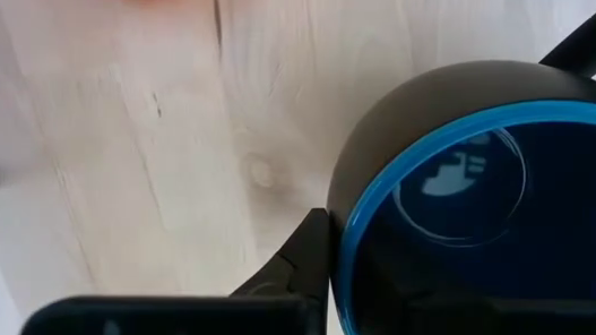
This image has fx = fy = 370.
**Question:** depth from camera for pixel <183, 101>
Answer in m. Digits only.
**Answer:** 0.183

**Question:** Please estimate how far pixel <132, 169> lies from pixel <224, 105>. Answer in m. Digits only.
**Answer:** 0.059

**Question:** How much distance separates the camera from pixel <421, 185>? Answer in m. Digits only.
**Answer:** 0.136

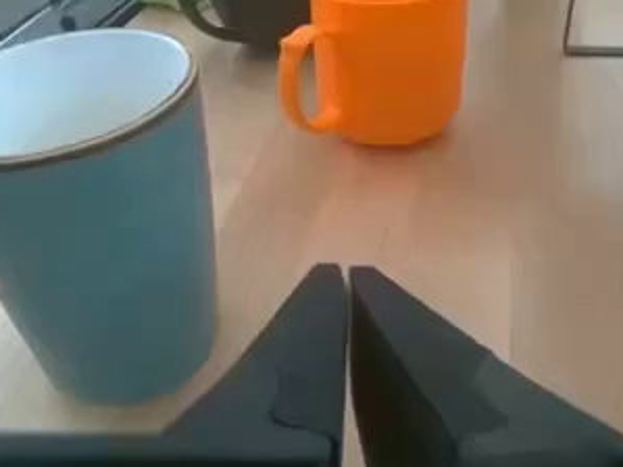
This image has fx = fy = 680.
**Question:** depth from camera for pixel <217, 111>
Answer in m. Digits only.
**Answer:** 0.446

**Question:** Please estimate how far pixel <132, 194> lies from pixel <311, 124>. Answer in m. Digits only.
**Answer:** 0.173

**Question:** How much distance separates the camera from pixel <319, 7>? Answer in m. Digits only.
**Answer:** 0.339

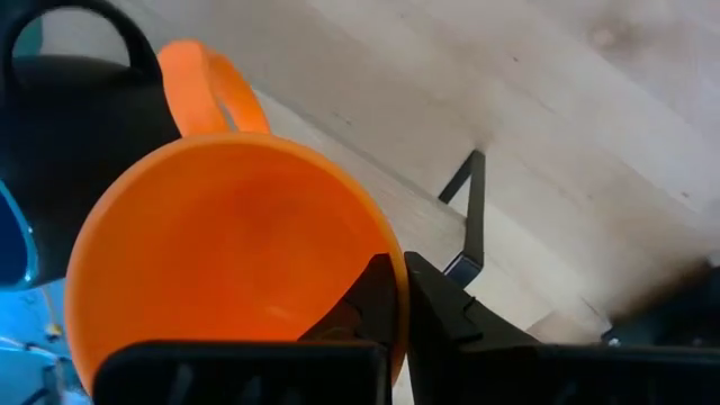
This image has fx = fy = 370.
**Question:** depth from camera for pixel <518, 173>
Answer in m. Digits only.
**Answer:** 0.323

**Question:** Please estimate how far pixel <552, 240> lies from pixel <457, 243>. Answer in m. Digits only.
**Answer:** 0.183

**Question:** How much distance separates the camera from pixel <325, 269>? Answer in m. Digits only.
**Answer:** 0.134

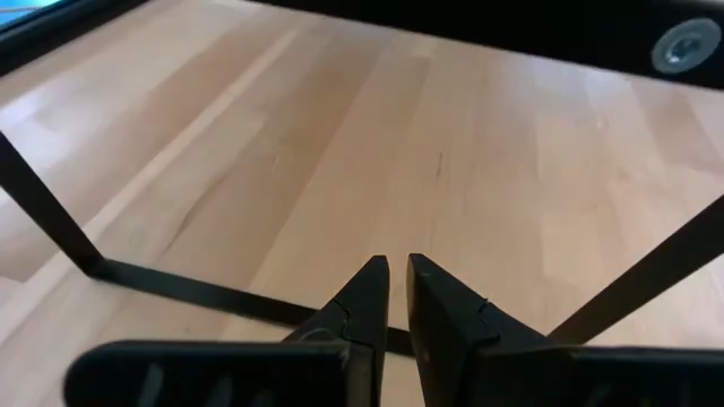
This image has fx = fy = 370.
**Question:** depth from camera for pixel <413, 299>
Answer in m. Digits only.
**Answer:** 0.093

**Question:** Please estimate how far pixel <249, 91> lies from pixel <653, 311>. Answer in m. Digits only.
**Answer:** 0.289

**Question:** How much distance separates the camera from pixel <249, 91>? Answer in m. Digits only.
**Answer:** 0.277

